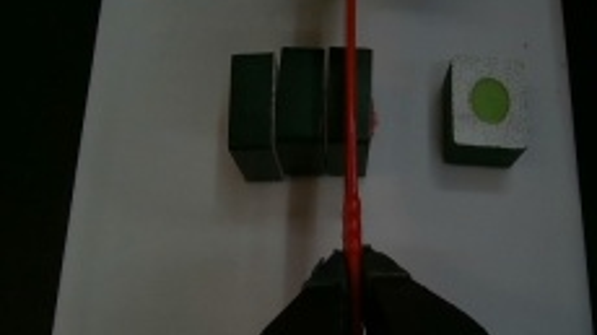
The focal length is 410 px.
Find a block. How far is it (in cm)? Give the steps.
Pixel: (486, 123)
Endpoints: (445, 111), (525, 111)
Size in pixels = 525 − 445 = 80 px
Real size ≈ 4.1 cm
Distance from the camera = focal length × real size ÷ size in pixels = 410 × 4.1 ÷ 80 = 21.0 cm
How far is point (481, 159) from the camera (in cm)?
21.5
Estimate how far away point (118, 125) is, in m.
0.230
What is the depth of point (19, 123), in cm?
23.1
